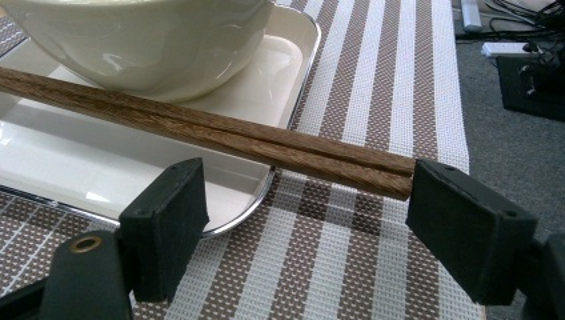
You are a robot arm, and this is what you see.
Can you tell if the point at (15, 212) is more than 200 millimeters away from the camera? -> No
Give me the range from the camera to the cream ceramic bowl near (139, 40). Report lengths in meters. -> Around 0.096 meters
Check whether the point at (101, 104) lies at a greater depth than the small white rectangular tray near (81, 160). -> No
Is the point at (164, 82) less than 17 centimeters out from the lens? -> Yes
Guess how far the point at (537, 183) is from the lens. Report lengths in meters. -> Around 0.822 meters
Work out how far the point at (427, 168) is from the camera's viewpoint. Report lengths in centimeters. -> Around 8.2 centimeters
